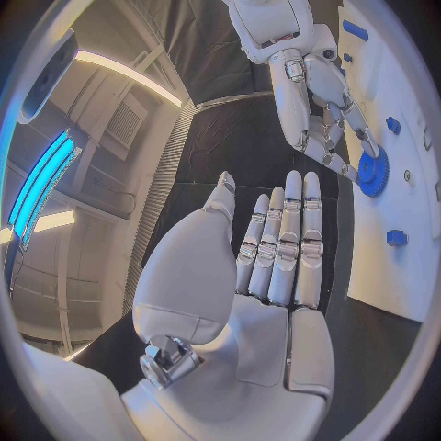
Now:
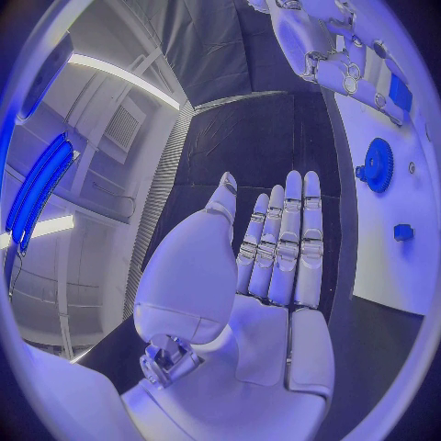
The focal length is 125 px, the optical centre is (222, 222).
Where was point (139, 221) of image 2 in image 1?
[139, 218]
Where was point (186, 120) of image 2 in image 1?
[187, 118]
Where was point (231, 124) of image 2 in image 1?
[232, 123]
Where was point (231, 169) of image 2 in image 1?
[230, 168]
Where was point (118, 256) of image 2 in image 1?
[118, 252]
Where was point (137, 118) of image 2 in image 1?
[139, 114]
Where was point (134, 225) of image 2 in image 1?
[134, 221]
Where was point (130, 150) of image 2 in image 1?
[131, 146]
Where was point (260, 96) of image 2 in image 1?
[262, 96]
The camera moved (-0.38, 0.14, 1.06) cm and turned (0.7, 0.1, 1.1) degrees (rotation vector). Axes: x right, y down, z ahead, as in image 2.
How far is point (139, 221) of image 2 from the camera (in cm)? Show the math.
In image 1: (139, 218)
Lens distortion: too large to triangulate
Estimated depth: about 147.2 cm
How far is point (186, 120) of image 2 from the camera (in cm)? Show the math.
In image 1: (187, 118)
Lens distortion: too large to triangulate
Estimated depth: about 143.9 cm
